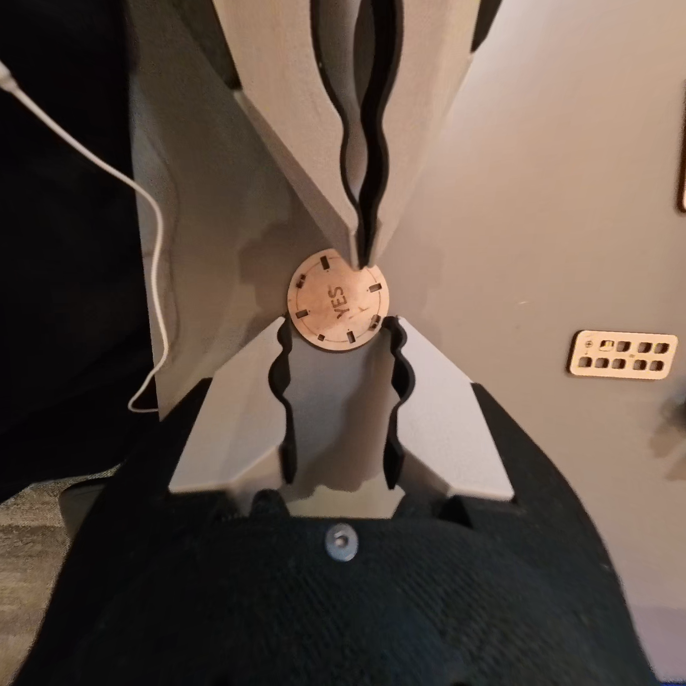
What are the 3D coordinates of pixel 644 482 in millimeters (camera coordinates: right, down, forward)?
(184, 85, 176)

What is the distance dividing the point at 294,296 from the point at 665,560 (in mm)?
289

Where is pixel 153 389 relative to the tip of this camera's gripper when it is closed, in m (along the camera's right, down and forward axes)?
(-0.113, 0.042, 0.019)

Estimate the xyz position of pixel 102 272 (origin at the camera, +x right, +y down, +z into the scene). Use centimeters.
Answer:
(-11.9, -3.5, 14.2)

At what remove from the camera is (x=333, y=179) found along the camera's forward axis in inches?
3.20

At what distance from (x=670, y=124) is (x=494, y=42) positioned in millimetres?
92

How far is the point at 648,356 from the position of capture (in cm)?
15.6

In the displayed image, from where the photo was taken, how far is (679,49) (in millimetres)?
130

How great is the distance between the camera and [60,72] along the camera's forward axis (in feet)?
0.380

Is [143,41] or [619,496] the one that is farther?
[619,496]

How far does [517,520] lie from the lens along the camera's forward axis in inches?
2.23

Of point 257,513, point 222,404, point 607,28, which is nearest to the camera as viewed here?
point 257,513

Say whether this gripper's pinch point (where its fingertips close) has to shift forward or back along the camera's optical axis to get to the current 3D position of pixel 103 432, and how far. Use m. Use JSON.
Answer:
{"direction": "forward", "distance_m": 0.024}

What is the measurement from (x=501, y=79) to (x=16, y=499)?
1575mm

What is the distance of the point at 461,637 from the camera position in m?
0.040

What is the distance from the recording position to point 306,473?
175mm

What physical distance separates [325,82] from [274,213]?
81 millimetres

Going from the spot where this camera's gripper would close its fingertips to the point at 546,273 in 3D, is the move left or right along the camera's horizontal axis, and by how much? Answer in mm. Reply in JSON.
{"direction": "right", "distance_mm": 107}

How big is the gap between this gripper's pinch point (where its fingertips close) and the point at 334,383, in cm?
3.9

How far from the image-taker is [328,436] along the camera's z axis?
170 millimetres

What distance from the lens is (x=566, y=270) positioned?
5.93 inches

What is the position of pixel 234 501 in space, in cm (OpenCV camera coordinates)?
(-2.4, 3.5, 6.3)

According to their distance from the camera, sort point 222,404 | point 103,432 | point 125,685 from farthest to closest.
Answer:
point 103,432 > point 222,404 > point 125,685

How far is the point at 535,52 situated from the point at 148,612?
0.737 feet

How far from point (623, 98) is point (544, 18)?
0.170 feet

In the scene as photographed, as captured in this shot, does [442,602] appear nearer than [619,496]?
Yes

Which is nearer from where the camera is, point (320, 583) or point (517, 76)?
point (320, 583)
